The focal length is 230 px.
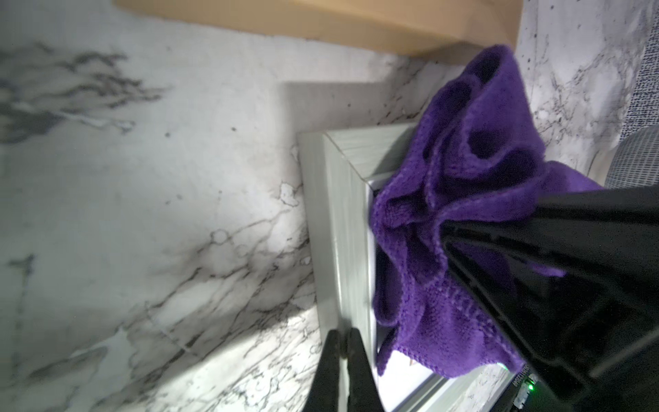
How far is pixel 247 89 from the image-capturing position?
0.226ft

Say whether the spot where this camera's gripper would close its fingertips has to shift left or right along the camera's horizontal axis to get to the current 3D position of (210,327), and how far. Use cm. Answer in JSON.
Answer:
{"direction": "left", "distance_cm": 4.4}

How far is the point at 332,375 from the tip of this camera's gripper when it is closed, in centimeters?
2.7

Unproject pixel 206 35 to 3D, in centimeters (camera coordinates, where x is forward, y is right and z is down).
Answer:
(6.1, -3.4, -4.2)

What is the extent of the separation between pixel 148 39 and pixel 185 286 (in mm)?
65

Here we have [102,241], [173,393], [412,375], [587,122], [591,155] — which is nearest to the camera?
[102,241]

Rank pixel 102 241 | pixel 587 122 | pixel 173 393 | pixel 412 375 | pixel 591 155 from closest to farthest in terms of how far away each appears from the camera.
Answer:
pixel 102 241
pixel 173 393
pixel 412 375
pixel 587 122
pixel 591 155

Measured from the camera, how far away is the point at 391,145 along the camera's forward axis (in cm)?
7.5

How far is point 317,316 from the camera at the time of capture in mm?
109

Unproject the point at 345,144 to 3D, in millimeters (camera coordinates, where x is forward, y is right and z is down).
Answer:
(68, 3, -17)

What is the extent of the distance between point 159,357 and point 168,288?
24 mm

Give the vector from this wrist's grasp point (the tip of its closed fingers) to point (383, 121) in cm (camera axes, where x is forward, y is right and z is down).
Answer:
(0.4, 2.1, -8.5)

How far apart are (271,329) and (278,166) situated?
64mm

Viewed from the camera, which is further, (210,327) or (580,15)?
(580,15)

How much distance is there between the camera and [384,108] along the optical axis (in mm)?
98

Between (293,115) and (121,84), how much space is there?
0.044m

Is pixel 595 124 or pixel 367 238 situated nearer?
pixel 367 238

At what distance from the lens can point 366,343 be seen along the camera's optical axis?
0.093 meters

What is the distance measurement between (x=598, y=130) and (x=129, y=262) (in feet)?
1.416

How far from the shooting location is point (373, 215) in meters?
0.072

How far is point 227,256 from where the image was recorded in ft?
0.259

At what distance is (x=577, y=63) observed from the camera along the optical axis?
191mm

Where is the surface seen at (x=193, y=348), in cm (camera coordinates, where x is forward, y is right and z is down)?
(8.1, -4.9, 4.7)

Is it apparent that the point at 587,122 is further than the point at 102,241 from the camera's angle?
Yes

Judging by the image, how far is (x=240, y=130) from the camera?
0.071 meters

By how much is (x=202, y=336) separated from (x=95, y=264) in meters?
0.039

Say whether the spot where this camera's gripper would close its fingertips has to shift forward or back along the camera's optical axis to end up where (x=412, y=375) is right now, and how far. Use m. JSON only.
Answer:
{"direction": "forward", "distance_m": 0.067}
